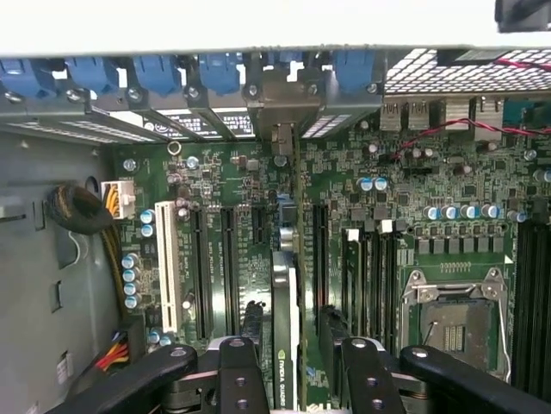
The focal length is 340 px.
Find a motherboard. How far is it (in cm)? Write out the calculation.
Pixel: (405, 241)
Opposite edges: (128, 286), (517, 247)
Span in the image = sqrt((517 - 128)^2 + (286 - 247)^2) = 391 px
Real span: about 26.9 cm
Depth = focal length * real span / span in the image = 340 * 26.9 / 391 = 23.4 cm
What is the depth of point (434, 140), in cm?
22.6
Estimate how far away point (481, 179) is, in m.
0.23
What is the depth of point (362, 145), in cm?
22.6
